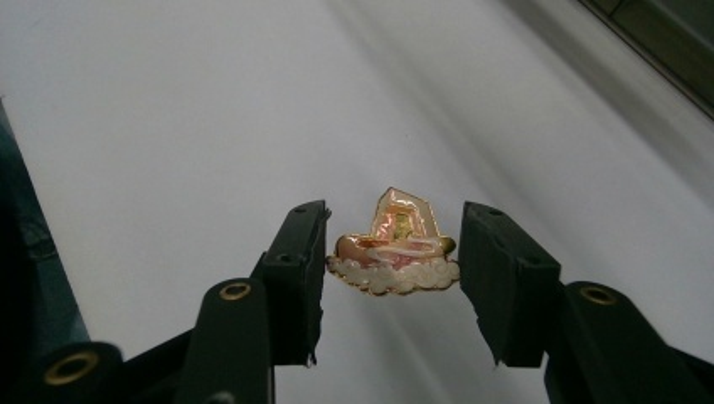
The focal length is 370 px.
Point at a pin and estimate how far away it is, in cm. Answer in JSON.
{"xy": [393, 260], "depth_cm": 9.0}
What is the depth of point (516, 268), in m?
0.07
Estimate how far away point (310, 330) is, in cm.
7.5
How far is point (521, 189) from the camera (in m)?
0.16
